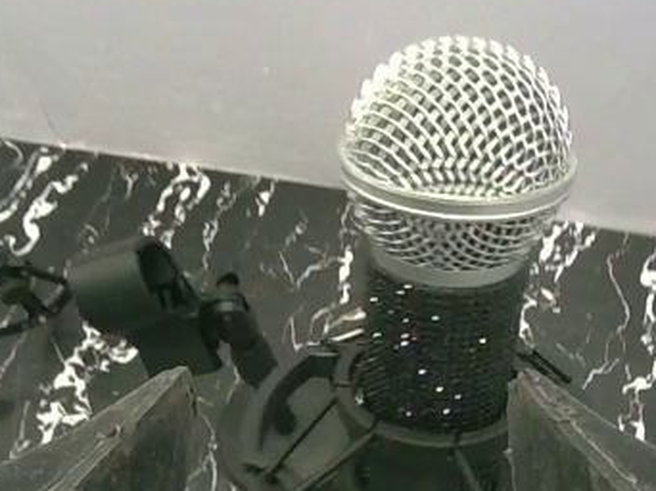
Estimate depth: the black shock mount at x=315, y=486. (Unit: centimetres) Tell me briefly.
Its depth is about 18.9 cm.
which one closer to camera, the microphone at x=457, y=302 or the surface at x=0, y=150? Tell me briefly.
The nearer one is the microphone at x=457, y=302.
Distance of the surface at x=455, y=217 from the lens? (Unit: centimetres) Tell me briefly.
Around 14.8 cm.
Measure how much further back the surface at x=102, y=156 is relative to the surface at x=227, y=373. (Unit: centimetres) Tell me briefly.
16.8 cm more distance.
What is the true 3D distance from the black shock mount at x=315, y=486 to the microphone at x=457, y=302? (Unit: centimetres) Tell me briefly.
Estimated: 6.3 cm.
Find the distance between the surface at x=139, y=41 and the camera. (Unit: centimetres) Tell me briefly.
About 64.9 cm.
Could you tell me how far apart the surface at x=227, y=373 and the surface at x=0, y=150 really are? (Unit: centimetres) Tell me briefly.
Just about 38.0 cm.
i need the depth for the surface at x=294, y=342
(Unit: centimetres) Tell me briefly.
Estimated at 61.8 cm.
